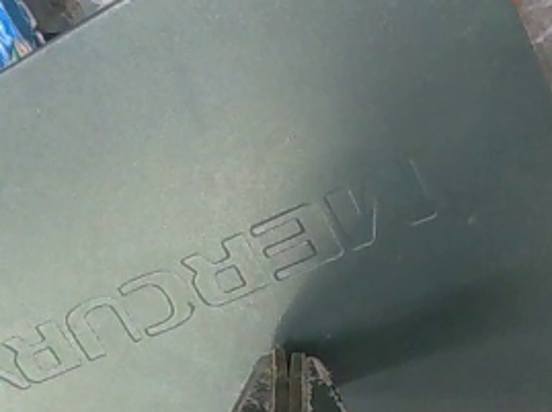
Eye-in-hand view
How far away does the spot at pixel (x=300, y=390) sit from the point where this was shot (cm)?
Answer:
Approx. 12.3 centimeters
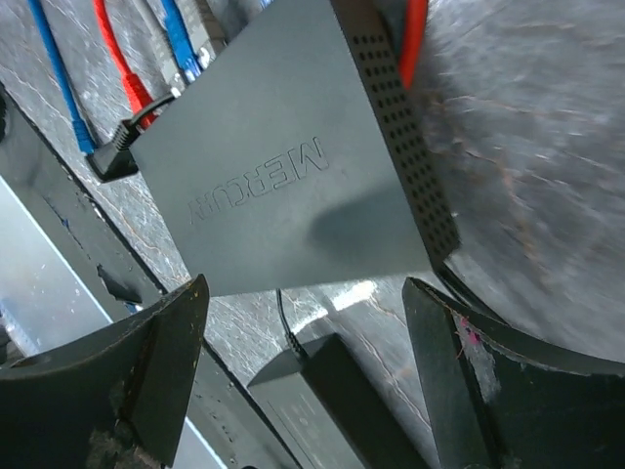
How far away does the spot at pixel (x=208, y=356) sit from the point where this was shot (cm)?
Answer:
Approx. 31.9 centimeters
